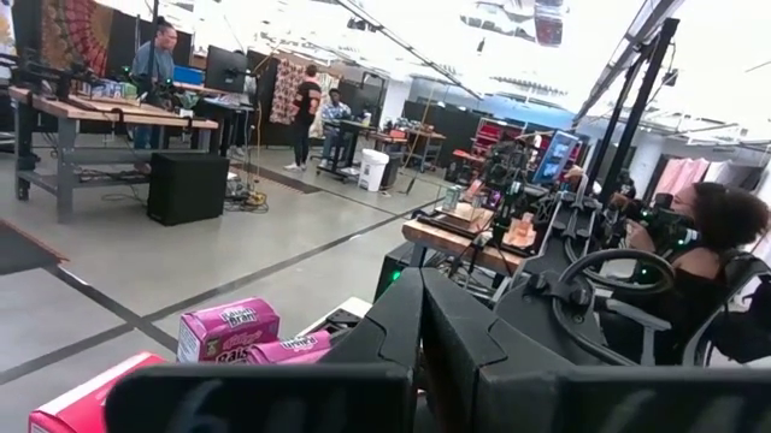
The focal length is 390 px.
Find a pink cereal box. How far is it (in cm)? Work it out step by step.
Location: (221, 330)
Edges: (180, 330), (277, 330)
Span in the image = 277 - 180 = 97 px
Actual span ≈ 8.1 cm
Depth = focal length * actual span / span in the image = 390 * 8.1 / 97 = 32.6 cm
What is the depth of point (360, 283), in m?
3.003
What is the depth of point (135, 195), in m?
3.655
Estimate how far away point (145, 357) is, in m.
0.266
